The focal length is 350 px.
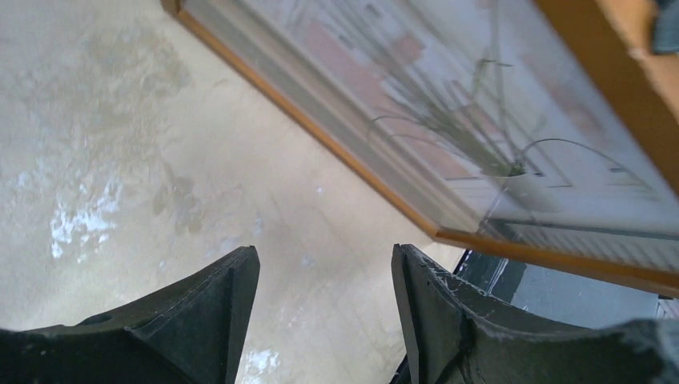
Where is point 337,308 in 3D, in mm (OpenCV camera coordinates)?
(-8, 130, 397)

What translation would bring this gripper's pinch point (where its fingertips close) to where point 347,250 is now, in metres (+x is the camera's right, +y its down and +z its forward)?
(0.012, 0.041, 0.268)

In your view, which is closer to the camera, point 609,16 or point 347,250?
point 609,16

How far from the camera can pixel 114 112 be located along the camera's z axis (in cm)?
32.0

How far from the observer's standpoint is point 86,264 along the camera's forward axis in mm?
289

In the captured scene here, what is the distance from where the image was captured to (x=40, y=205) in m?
0.282

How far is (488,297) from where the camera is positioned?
0.089m

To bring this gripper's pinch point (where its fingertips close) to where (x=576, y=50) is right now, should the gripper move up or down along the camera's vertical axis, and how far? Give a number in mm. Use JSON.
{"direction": "up", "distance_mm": 83}

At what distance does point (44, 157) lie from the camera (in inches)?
11.34

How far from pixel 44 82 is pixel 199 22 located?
156 mm

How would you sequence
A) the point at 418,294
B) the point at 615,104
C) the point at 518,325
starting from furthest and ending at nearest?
the point at 615,104 → the point at 418,294 → the point at 518,325

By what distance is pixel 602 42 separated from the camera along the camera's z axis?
12.7 cm

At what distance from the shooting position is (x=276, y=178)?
0.387 metres

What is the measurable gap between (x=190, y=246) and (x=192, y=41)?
0.716 ft

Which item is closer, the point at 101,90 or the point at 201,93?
the point at 101,90

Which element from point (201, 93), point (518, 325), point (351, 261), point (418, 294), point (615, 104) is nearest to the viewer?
point (518, 325)

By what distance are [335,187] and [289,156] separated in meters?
0.067

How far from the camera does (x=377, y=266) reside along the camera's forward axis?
1.421ft

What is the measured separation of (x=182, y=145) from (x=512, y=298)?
1.681 ft

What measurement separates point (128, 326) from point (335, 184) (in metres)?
0.362

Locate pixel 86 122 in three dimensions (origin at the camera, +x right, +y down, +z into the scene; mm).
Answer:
(-233, -66, 307)

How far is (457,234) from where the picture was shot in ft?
1.404

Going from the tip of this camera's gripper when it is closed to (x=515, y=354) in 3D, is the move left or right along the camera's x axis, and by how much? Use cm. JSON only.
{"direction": "right", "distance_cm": 3.3}

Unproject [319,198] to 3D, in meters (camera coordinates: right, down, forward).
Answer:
(-0.030, 0.003, 0.409)

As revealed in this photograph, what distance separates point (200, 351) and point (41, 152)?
0.304 metres

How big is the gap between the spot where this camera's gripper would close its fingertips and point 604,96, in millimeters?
140

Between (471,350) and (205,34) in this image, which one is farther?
(205,34)
